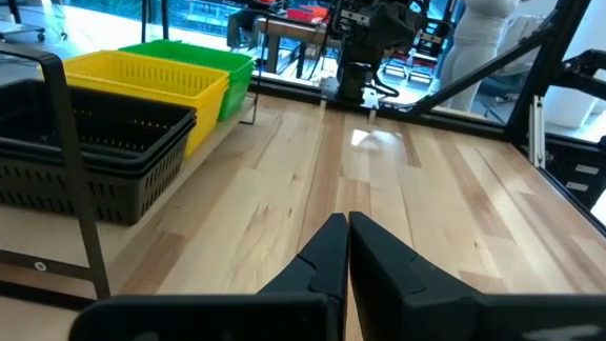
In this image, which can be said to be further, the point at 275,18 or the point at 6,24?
the point at 6,24

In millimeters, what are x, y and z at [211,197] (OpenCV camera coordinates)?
(-103, 30, 390)

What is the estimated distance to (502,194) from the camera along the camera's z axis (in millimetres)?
504

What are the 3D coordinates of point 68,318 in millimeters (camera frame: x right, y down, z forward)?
(-162, 102, 240)

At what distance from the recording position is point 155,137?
1.063 feet

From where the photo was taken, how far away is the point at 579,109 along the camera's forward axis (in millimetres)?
3113

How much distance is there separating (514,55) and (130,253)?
0.720 meters

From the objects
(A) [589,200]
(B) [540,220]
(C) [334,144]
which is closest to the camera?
(B) [540,220]

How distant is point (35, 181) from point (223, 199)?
0.181 metres

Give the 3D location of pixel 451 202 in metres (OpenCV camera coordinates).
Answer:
(0.205, 0.044, 0.462)

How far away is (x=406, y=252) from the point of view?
0.075 meters

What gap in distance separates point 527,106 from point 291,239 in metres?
0.615

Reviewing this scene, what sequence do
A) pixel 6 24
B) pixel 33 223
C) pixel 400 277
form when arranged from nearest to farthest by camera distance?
pixel 400 277, pixel 33 223, pixel 6 24

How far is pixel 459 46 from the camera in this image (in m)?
1.838

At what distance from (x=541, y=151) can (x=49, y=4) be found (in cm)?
556.5

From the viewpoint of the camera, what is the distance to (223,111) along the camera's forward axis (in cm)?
44.2

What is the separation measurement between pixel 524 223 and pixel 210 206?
40.2 centimetres

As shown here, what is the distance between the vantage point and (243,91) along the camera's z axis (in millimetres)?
500

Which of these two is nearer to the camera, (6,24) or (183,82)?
(183,82)

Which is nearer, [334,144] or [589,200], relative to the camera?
[334,144]

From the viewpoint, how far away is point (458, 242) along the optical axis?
1.260 feet

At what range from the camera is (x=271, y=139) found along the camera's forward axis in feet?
1.801

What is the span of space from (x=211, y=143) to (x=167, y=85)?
95 millimetres
